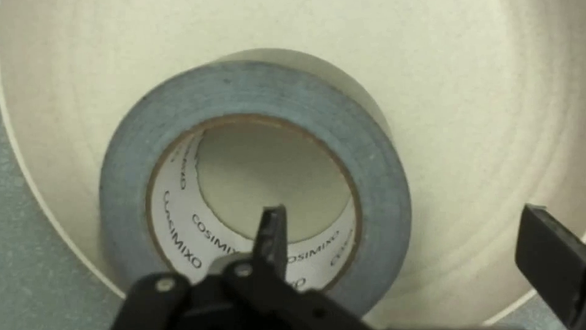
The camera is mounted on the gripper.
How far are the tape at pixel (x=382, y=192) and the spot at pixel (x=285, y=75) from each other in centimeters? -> 5.2
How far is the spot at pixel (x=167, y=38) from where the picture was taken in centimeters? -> 20.4
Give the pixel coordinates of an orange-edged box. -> no orange-edged box visible
